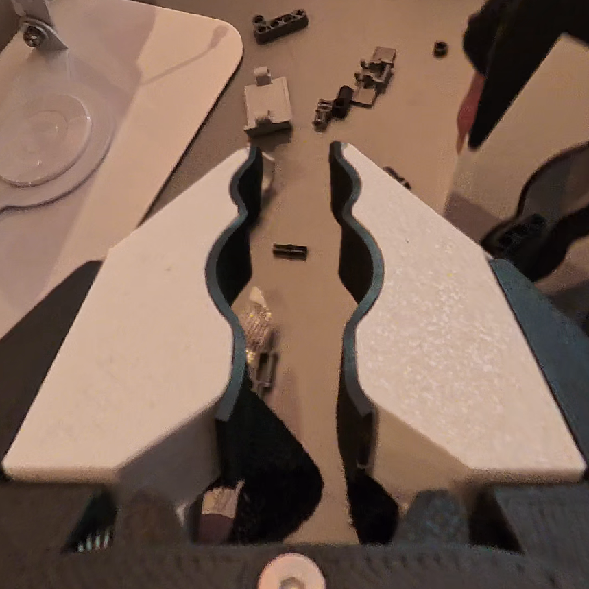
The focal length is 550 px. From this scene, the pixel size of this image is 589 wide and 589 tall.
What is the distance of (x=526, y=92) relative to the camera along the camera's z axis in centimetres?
14.6

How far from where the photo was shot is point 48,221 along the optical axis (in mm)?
295

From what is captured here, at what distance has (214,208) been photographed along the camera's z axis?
10.6 cm

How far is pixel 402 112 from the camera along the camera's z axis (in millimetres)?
272

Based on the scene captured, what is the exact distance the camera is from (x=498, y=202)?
171mm

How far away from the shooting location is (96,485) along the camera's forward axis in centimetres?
6.7

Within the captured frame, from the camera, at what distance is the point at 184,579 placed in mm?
55

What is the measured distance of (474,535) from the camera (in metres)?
0.069

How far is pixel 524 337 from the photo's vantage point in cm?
8.1
